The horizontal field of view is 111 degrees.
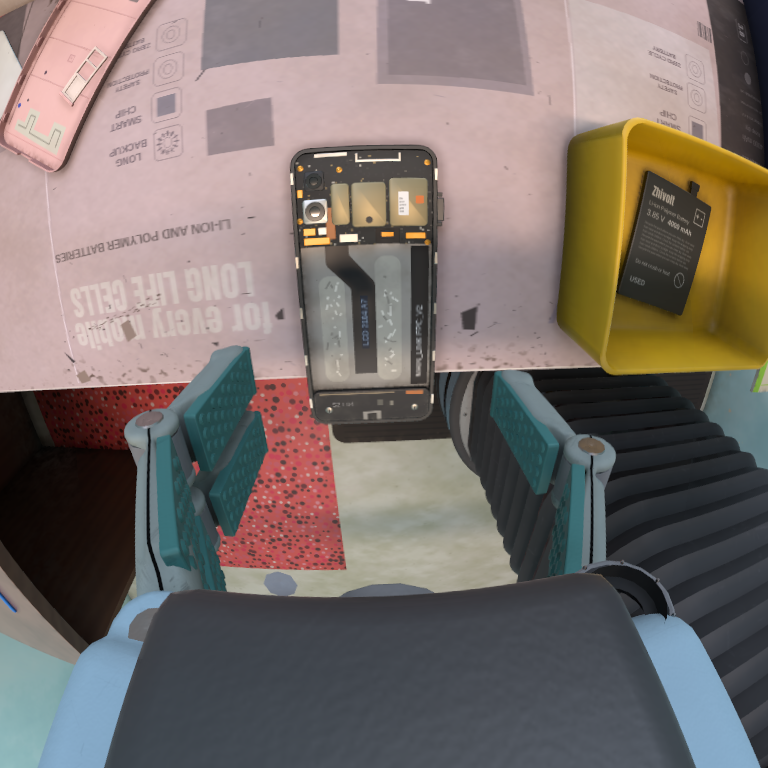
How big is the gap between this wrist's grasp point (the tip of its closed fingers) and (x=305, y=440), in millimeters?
1057

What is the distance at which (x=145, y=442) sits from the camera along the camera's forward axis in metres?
0.079

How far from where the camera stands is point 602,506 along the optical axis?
81 millimetres

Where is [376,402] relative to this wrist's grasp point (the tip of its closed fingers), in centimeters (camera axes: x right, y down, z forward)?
(-0.2, 0.1, 9.6)

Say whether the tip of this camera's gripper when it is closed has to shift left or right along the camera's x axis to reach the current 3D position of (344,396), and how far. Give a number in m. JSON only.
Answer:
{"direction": "left", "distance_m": 0.020}

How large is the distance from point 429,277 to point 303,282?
0.216 ft

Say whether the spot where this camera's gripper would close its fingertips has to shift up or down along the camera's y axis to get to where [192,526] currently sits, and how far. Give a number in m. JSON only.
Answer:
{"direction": "down", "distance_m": 0.019}

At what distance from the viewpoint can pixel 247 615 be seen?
20mm

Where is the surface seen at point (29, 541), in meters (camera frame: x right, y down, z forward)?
(-0.988, 0.439, 0.724)

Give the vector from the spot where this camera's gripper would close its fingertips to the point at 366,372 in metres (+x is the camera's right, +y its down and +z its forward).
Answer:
(-0.007, -0.017, 0.091)

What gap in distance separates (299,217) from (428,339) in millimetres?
95

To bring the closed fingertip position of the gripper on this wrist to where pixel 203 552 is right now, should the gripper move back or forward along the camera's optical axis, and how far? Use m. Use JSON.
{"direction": "back", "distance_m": 0.050}

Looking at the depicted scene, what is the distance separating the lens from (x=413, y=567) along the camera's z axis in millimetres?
1448

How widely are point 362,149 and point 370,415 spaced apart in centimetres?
14.7

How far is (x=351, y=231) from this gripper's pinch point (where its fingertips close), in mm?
103

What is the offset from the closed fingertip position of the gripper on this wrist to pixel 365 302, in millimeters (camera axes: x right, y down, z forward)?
(-7, -53, 73)

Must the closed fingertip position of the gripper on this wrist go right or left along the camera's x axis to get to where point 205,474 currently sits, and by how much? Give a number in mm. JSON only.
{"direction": "left", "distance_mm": 51}

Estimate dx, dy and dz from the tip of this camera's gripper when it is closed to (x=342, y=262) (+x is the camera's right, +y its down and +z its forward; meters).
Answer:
(-0.019, -0.072, 0.063)

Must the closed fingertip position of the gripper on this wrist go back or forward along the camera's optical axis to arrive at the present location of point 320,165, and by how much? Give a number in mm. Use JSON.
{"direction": "forward", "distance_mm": 38}

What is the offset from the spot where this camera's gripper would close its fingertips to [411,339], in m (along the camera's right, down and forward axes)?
(0.018, -0.035, 0.084)
